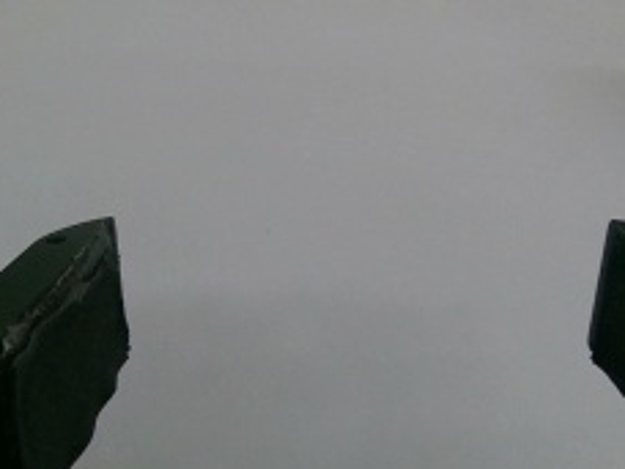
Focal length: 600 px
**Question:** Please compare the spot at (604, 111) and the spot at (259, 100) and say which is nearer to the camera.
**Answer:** The spot at (259, 100) sits closer.

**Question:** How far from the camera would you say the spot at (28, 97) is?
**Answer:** Looks like 21.3 centimetres.

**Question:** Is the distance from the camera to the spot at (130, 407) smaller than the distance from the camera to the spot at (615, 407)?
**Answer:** yes

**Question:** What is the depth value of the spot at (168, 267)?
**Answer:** It's about 16.9 centimetres away.

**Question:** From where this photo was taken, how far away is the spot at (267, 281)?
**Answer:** The depth is 17.4 centimetres.

